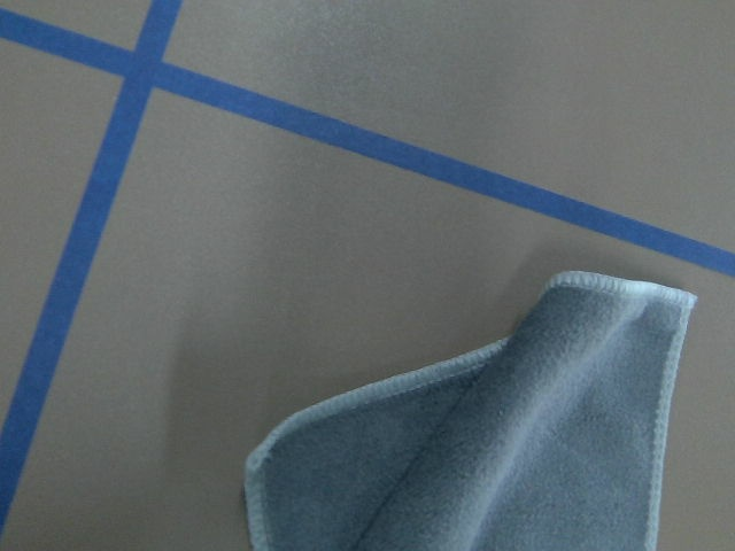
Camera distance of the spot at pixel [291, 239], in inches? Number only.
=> 7.8
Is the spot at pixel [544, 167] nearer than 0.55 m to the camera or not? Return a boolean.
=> True
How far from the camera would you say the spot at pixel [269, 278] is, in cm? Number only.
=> 19.6
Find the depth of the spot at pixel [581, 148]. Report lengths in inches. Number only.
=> 8.9
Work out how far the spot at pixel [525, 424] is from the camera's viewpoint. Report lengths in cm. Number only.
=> 19.0
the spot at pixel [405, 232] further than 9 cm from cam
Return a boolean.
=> True
